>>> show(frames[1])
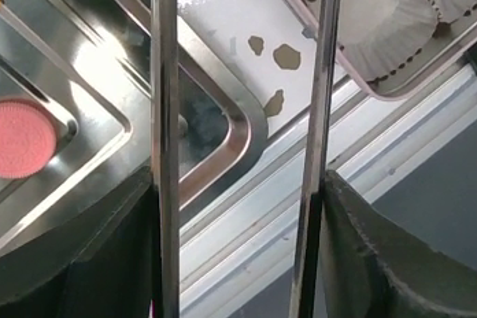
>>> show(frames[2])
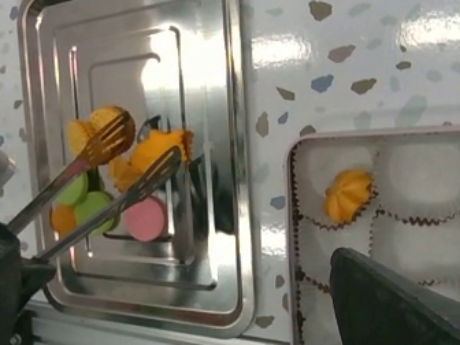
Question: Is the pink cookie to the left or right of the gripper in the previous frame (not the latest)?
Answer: left

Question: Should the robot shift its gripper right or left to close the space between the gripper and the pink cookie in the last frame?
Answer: left

